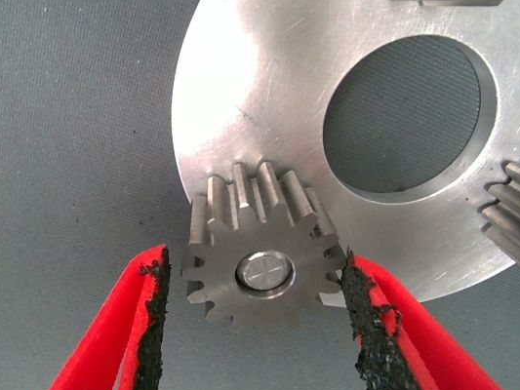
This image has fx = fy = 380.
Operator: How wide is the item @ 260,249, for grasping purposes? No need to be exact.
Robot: Approximately 37 mm.
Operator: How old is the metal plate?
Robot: The photo can't show how old the metal plate is.
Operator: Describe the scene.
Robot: Two red gripper fingers with black, rough-looking tips are on either side of a metal gear. Behind it is a shiny, rounded metal plate with a large round hole, and part of another toothed piece shows at the right edge. Everything is on a dark grey surface.
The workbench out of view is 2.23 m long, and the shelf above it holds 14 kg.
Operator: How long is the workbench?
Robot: The workbench is 2.23 m long.
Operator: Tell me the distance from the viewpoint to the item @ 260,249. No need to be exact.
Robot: Approximately 91 mm.
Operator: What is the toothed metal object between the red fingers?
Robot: It is a metal gear with a round shaft or pin at its center.
